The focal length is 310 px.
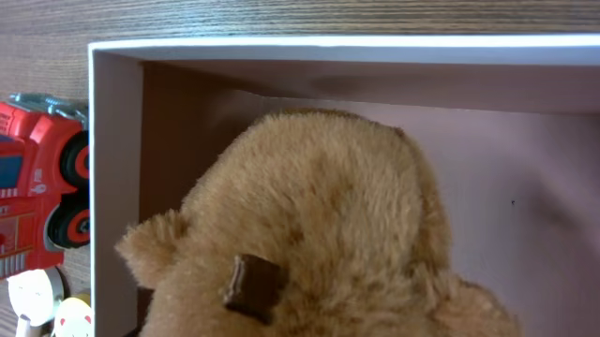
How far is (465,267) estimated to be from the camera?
13.7 cm

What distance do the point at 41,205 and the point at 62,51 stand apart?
0.360 ft

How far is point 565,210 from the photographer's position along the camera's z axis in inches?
4.84

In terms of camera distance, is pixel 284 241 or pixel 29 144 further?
pixel 29 144

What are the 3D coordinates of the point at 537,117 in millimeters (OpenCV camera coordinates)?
(98, -20, 123)

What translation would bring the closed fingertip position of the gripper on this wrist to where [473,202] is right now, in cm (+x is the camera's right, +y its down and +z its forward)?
(7.8, -1.9, 3.8)

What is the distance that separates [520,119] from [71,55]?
0.859 ft

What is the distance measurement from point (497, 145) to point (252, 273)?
0.393 feet

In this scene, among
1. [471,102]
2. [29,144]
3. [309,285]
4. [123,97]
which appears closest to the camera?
[309,285]

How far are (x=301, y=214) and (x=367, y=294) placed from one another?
21 mm

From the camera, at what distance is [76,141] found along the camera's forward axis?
0.559ft

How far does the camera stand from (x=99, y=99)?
3.36 inches

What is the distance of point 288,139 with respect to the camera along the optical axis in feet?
0.252

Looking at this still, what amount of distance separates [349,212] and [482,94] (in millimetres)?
65

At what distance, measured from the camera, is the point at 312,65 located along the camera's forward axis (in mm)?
79

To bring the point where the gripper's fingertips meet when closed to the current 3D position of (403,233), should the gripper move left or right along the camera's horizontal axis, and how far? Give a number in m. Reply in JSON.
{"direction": "right", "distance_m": 0.023}

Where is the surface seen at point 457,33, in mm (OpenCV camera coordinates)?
(69, -58, 131)

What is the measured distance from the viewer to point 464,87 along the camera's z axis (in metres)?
0.088

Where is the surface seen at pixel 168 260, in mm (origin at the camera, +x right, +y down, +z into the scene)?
(-28, 20, 66)

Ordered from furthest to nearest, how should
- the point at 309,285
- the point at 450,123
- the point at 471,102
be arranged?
the point at 450,123 > the point at 471,102 > the point at 309,285

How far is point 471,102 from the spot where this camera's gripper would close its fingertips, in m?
0.089

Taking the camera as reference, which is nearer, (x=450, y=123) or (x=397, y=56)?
(x=397, y=56)

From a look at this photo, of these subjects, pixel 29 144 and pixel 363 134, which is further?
pixel 29 144

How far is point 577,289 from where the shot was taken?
12.5 centimetres

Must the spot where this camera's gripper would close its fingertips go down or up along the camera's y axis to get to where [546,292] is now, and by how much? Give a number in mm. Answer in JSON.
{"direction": "down", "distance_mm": 18}

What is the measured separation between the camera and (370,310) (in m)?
0.060

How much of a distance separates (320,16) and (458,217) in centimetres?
11.5
